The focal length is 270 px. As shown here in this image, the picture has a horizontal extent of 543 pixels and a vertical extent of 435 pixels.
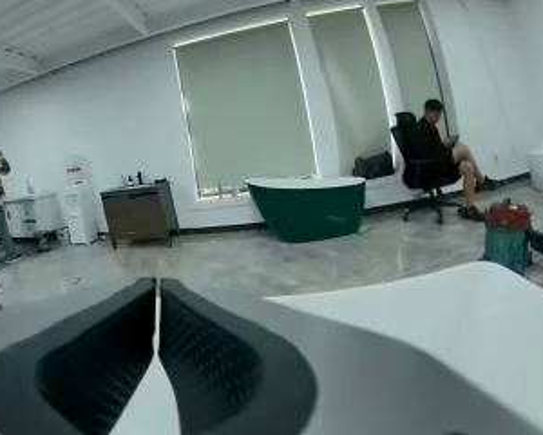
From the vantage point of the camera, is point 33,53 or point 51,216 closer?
point 33,53

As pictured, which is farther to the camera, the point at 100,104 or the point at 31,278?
the point at 100,104

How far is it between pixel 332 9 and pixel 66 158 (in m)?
4.315

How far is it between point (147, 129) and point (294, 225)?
217.9cm

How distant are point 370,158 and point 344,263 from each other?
5.176 feet

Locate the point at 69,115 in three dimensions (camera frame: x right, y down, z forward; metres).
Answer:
(-2.815, -1.389, 2.941)

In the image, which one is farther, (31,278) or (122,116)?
(122,116)

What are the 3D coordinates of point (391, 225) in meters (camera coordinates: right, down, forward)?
(1.300, 0.121, 3.161)

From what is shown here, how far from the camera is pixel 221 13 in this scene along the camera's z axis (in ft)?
8.875

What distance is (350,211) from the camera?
3004mm

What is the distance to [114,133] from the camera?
311.5 cm

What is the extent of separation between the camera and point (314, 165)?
3628 millimetres

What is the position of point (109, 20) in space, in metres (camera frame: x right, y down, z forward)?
(-1.784, -2.347, 2.276)

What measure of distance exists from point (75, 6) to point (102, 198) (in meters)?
2.337

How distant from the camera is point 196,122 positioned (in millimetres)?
3313

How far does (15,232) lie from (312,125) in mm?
4518

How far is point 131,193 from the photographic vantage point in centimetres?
287.2

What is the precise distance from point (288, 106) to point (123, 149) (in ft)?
7.477

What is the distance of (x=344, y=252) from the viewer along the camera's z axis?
8.931 feet

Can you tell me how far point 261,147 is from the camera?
3501 millimetres

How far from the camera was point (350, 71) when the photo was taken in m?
3.323
